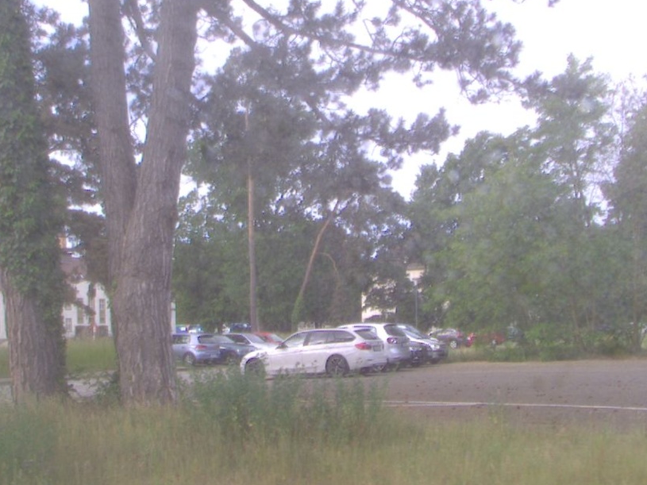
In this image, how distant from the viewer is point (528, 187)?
2897cm

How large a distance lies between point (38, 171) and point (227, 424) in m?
4.54

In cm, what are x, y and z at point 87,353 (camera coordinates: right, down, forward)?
(-923, 415, 2986)

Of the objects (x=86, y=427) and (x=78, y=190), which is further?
(x=78, y=190)

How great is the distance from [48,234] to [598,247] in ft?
70.5

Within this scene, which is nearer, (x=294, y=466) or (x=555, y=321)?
(x=294, y=466)

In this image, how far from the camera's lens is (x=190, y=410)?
7523 millimetres

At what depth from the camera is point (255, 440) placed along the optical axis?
696 cm

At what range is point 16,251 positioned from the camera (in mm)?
9590

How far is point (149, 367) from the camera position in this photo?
383 inches

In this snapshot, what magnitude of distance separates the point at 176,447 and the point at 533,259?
20937mm

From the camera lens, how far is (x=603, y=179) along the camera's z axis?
1073 inches

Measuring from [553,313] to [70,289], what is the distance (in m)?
19.2

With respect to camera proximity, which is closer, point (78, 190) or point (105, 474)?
point (105, 474)

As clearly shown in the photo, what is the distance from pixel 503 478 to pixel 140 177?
6559 mm

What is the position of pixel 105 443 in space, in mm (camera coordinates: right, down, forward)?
(-2052, 1811, 7116)

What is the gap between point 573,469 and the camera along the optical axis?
5.62 m

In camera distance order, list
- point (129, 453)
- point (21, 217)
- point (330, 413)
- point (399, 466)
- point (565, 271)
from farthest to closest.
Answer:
point (565, 271), point (21, 217), point (330, 413), point (129, 453), point (399, 466)

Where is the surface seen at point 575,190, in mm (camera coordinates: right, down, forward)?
(8504, -1650, 27105)

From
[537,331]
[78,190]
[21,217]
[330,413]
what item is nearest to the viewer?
[330,413]

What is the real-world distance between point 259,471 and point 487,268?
2211cm

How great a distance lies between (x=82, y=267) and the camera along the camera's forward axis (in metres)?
35.7

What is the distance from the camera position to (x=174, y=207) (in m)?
10.3
